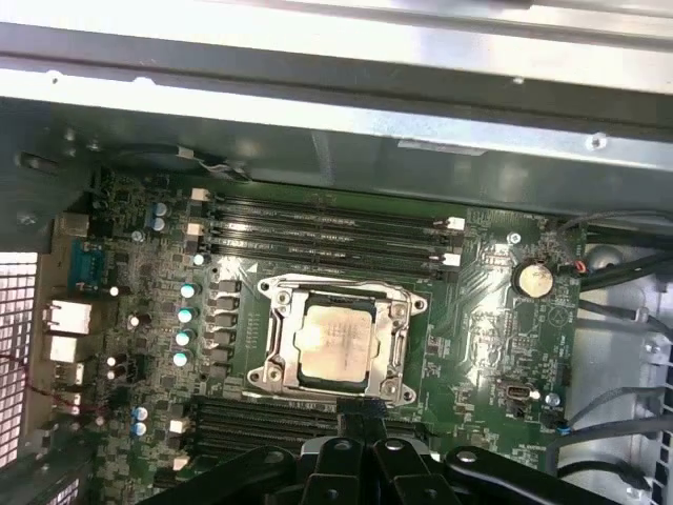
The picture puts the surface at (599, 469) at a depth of 0.26m.
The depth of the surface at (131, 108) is 0.11m.
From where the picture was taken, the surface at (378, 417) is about 0.14m away.
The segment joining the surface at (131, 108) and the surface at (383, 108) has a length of 0.06m.
